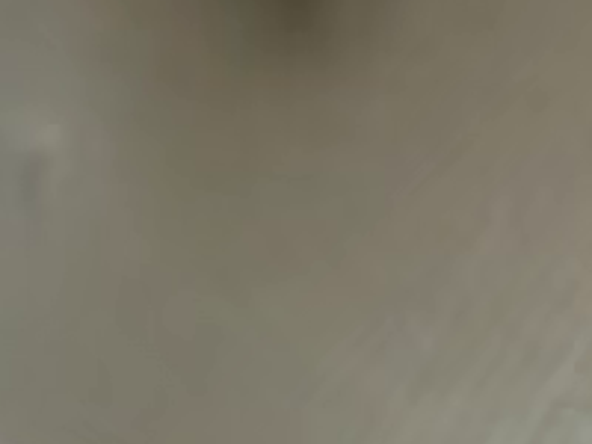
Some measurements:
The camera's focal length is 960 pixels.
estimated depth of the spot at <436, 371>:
14.1 cm
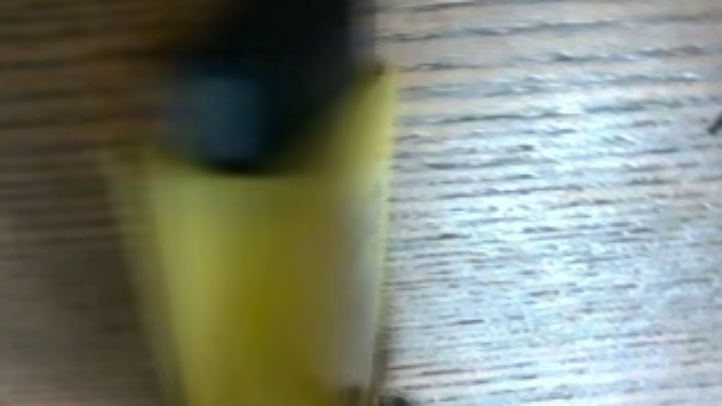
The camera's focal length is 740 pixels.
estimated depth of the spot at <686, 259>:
9.4 cm
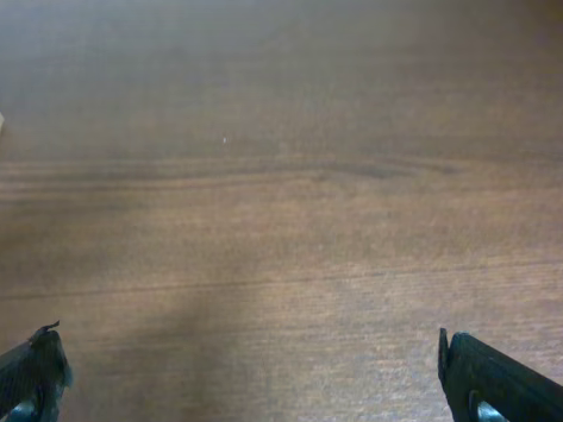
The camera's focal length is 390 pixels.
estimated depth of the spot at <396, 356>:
20.3 cm
